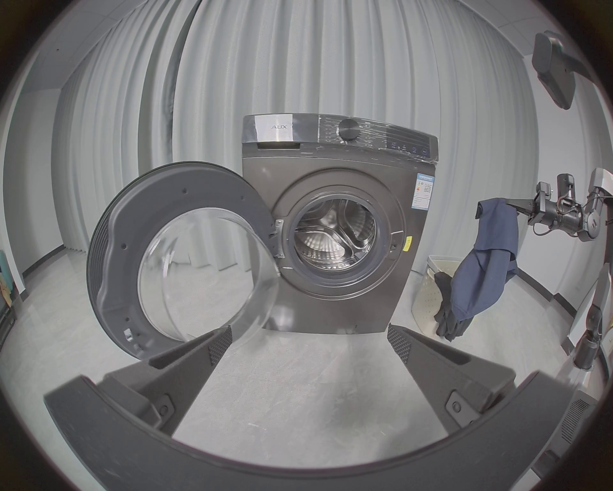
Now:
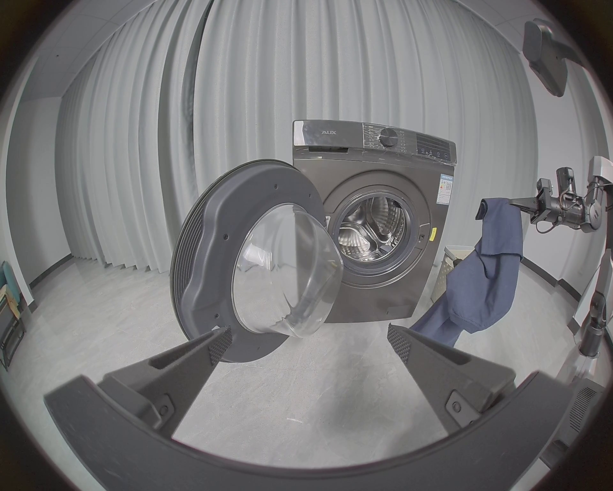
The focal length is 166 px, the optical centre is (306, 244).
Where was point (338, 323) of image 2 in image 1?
[304, 334]
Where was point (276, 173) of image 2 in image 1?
[187, 176]
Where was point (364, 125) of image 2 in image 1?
[320, 117]
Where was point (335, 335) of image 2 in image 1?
[297, 346]
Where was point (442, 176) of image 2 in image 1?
[420, 176]
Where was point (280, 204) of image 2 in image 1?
[194, 210]
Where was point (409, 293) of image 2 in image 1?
[380, 307]
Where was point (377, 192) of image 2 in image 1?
[337, 194]
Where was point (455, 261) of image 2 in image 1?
[437, 274]
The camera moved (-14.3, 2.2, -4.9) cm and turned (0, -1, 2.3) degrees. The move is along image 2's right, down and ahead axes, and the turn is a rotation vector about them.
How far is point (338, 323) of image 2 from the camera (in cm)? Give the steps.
Same point in image 1: (304, 334)
Lens distortion: too large to triangulate
Estimated depth ≈ 76.0 cm
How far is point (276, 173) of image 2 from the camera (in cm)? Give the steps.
Same point in image 1: (187, 176)
Lens distortion: too large to triangulate
Estimated depth ≈ 27.4 cm
